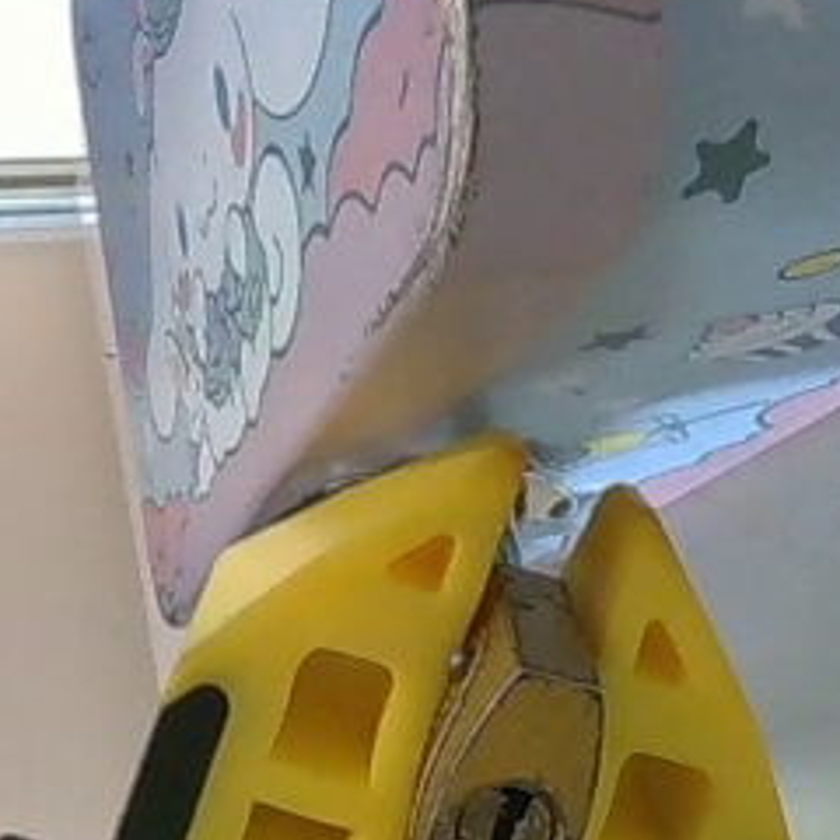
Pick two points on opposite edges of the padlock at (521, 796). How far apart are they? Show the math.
Actual size ≈ 1.4 cm
Edge pixels: (424, 764), (590, 820)
Apparent size = √((590 - 424)² + (820 - 764)²) = 175 px
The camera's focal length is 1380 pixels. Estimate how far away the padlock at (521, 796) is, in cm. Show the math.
Depth = focal length · actual size / apparent size = 1380 · 1.4 / 175 = 11.0 cm
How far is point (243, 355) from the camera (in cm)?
15.8
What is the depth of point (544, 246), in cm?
9.6
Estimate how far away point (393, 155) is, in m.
0.101
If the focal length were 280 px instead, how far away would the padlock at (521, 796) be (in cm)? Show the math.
Depth = focal length · actual size / apparent size = 280 · 1.4 / 175 = 2.2 cm
